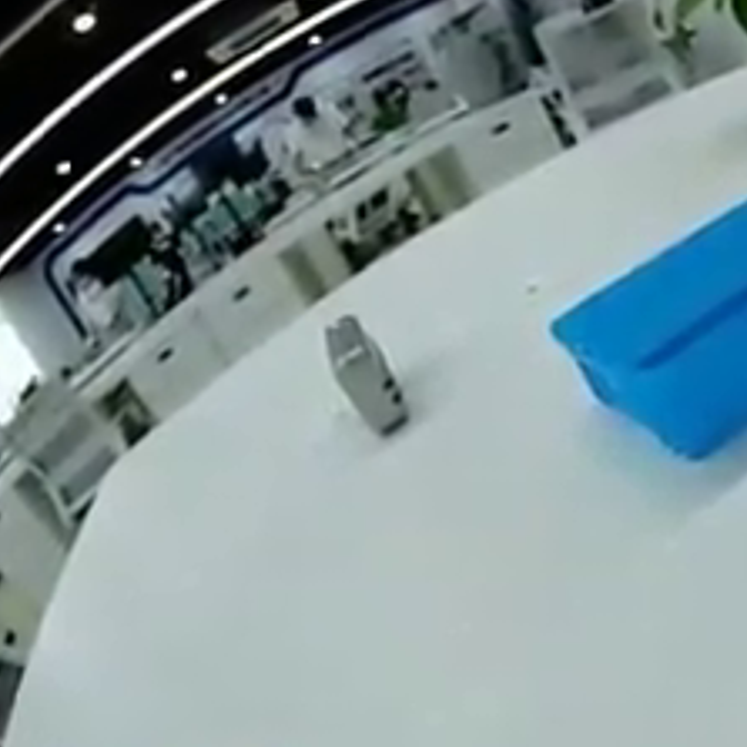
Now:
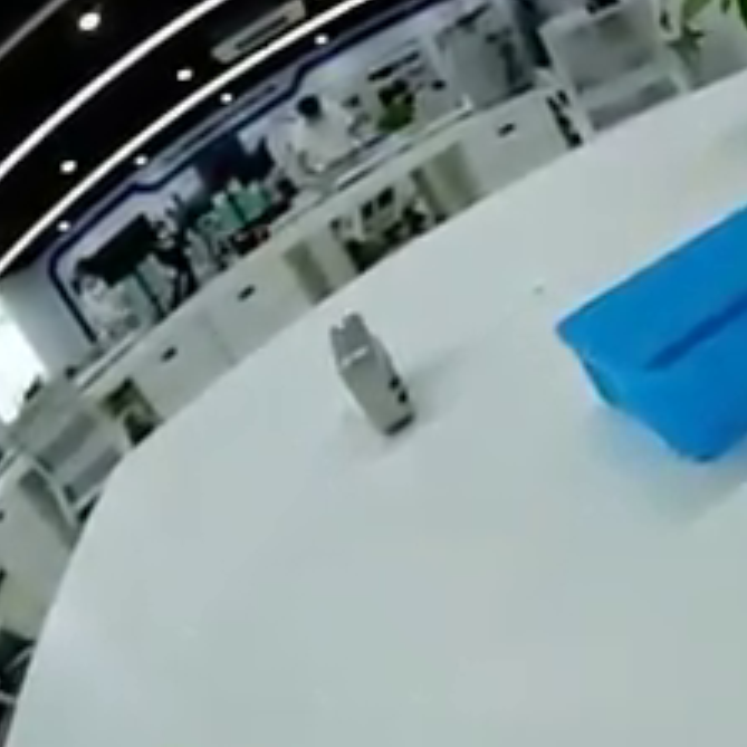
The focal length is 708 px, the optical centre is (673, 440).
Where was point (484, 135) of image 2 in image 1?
[478, 135]
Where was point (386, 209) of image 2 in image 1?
[381, 210]
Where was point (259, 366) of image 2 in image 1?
[254, 367]
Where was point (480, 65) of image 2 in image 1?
[474, 65]
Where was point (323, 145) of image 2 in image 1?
[318, 146]
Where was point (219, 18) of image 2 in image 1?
[214, 19]
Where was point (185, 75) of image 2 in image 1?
[180, 76]
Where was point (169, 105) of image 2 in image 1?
[163, 106]
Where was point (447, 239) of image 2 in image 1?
[441, 239]
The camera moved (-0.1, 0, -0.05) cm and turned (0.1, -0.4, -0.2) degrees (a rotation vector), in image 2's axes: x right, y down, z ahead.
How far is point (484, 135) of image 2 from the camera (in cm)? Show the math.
Same point in image 1: (478, 135)
Lens distortion: too large to triangulate
Depth by eye ≈ 248.4 cm
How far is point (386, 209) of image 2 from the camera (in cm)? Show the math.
Same point in image 1: (381, 210)
Lens distortion: too large to triangulate
Depth by eye ≈ 406.1 cm
